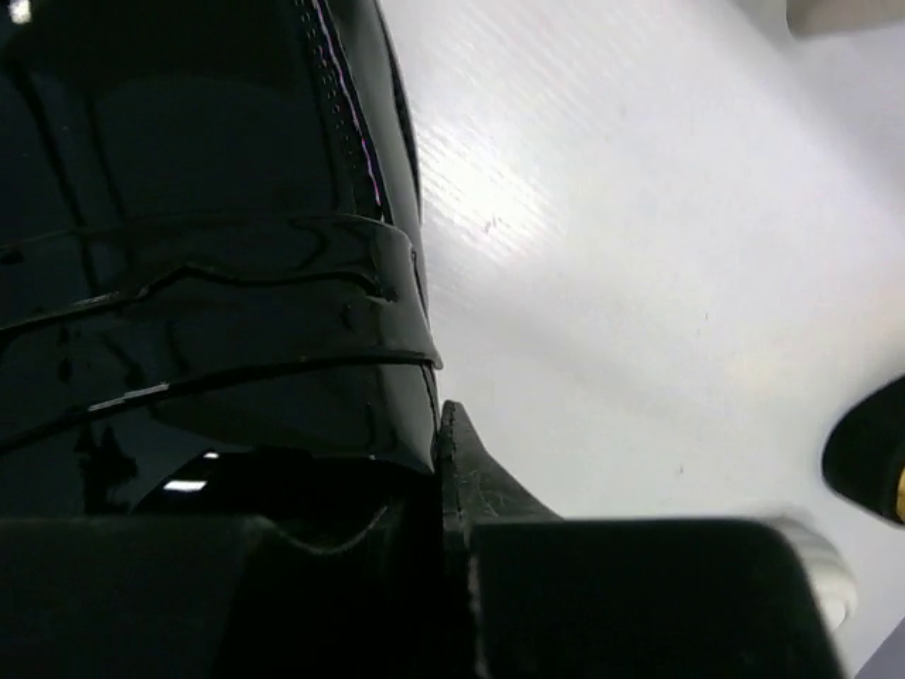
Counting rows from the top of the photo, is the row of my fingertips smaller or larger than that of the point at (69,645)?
smaller
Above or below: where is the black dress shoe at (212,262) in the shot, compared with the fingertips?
above
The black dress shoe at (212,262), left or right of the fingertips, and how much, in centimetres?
3.6 cm to the left
